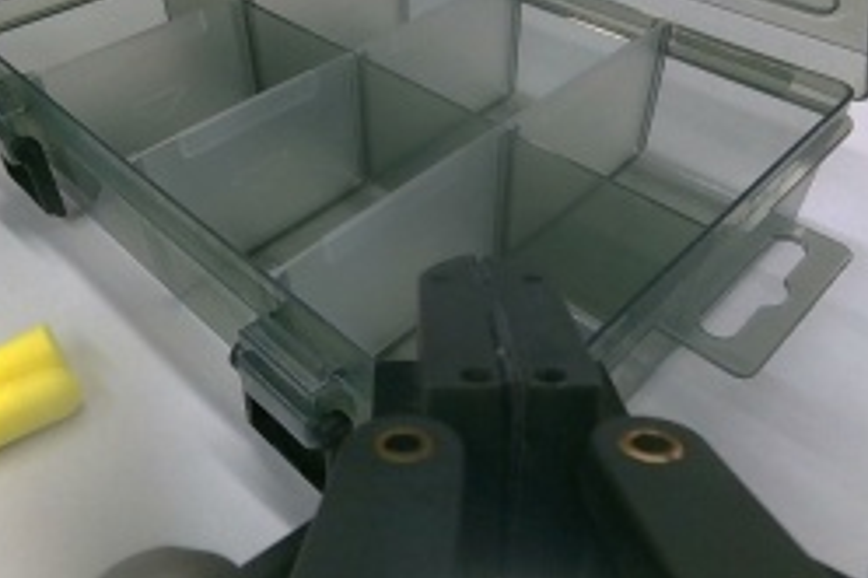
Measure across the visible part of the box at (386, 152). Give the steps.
True span ≈ 19.3 cm
Edge pixels: (1, 152), (827, 152)
Apparent span = 827 - 1 = 826 px
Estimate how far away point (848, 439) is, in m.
0.151
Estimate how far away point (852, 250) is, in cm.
19.1
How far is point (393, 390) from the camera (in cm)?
8.5
